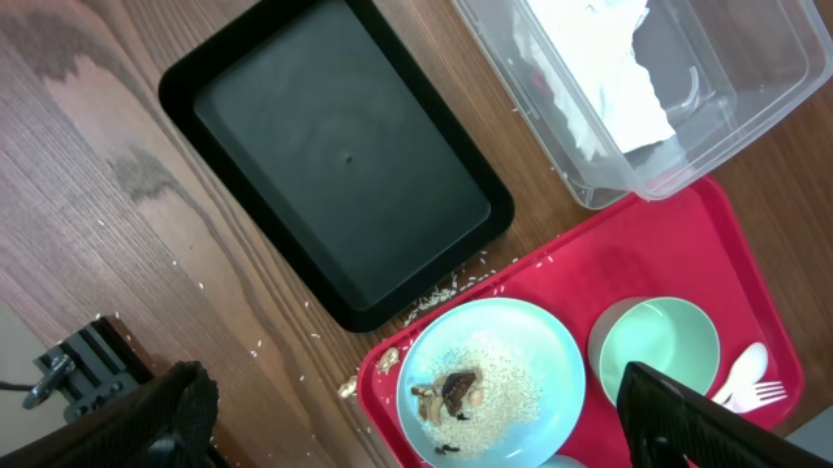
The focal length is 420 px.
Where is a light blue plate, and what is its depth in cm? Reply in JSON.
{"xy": [553, 341], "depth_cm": 42.1}
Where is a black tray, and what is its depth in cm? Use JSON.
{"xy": [337, 155], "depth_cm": 39.5}
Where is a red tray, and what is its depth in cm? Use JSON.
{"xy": [599, 260], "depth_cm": 42.7}
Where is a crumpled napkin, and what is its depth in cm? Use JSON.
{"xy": [605, 78], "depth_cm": 38.6}
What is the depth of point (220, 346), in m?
0.402
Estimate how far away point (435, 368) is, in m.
0.416
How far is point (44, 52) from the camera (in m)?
0.364
